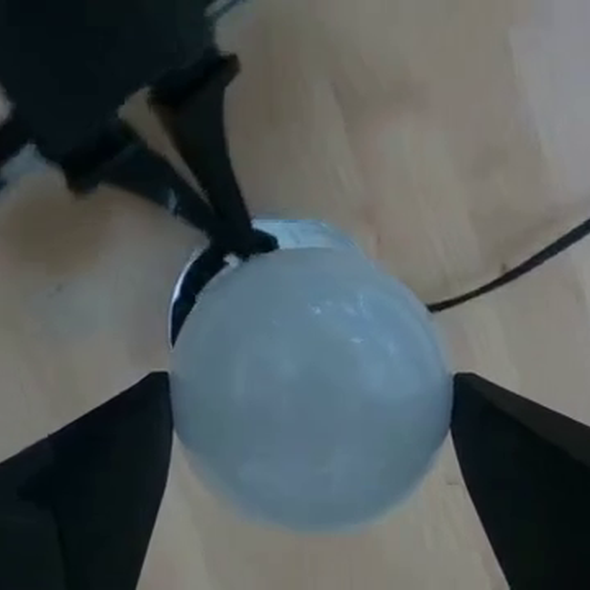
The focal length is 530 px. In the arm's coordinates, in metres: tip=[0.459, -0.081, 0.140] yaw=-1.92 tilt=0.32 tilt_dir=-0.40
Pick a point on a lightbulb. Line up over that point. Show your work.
Lightbulb: pixel (312, 379)
Where the gripper would land: (312, 388)
Gap right in the picture ≈ -0.001 m
Gap up in the picture ≈ 0.004 m
Picture right, in the arm's axes = (cos(yaw), sin(yaw)) = (cos(-1.92), sin(-1.92)) = (-0.342, -0.940)
Picture up, in the arm's axes = (-sin(yaw), cos(yaw)) = (0.940, -0.342)
Move = gap right * picture right + gap up * picture up = -0.001 * (-0.342, -0.940) + 0.004 * (0.940, -0.342) = (0.004, 0.000) m
New position = tip + move = (0.459, -0.081) + (0.004, 0.000) = (0.463, -0.081) m
Distance to move = sqrt(0.004^2 + 0.000^2) = 0.004 m
Lined up already (within 0.02 m)? 0.004 < 0.02, so yes
